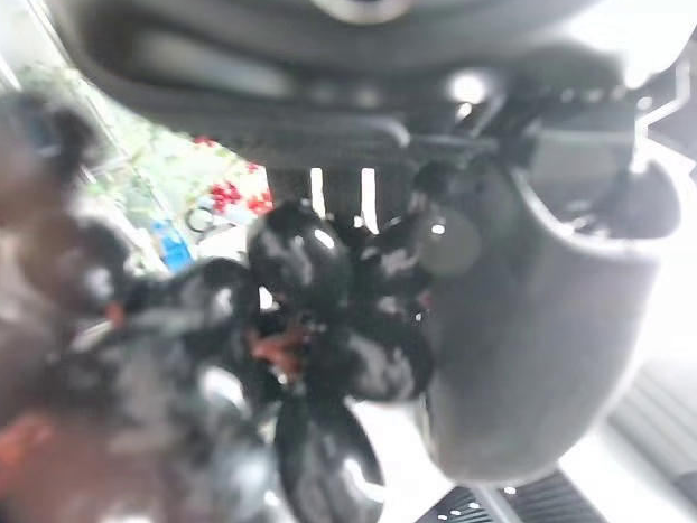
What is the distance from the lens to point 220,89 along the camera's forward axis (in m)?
0.055

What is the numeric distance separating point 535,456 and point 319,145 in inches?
3.22

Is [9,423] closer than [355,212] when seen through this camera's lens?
Yes

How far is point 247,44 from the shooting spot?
48 mm

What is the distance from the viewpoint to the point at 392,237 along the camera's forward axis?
0.080 meters

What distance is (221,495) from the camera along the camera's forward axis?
83mm

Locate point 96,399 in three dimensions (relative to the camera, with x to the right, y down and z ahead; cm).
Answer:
(-6.2, 3.4, 8.5)

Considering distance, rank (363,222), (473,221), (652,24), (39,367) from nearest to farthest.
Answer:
(652,24) → (473,221) → (39,367) → (363,222)

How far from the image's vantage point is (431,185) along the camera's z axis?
7.1 centimetres

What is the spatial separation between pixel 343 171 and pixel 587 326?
0.078m

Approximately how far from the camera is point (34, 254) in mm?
92

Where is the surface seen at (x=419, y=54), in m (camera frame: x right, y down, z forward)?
(0.010, -0.028, 0.047)

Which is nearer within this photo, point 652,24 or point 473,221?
point 652,24

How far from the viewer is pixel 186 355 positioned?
0.300 ft

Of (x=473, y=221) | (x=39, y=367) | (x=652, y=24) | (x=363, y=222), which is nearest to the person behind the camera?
(x=652, y=24)

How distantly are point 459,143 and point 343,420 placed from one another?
77mm

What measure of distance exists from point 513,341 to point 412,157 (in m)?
0.042

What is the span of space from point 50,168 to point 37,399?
6.3 cm

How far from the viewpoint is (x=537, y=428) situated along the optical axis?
0.069 m

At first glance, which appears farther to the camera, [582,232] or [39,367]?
[39,367]

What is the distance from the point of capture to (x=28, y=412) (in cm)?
8.0

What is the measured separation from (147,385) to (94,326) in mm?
24

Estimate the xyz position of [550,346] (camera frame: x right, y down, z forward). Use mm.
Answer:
(38, 16, 62)
